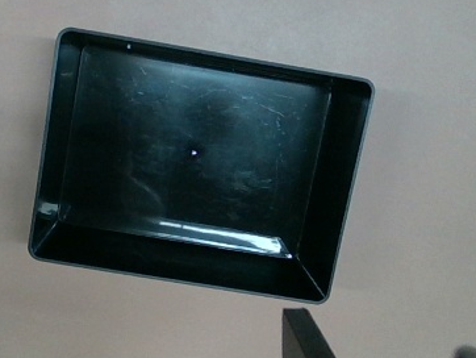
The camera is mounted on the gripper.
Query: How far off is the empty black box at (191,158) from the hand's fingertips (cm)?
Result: 45.0
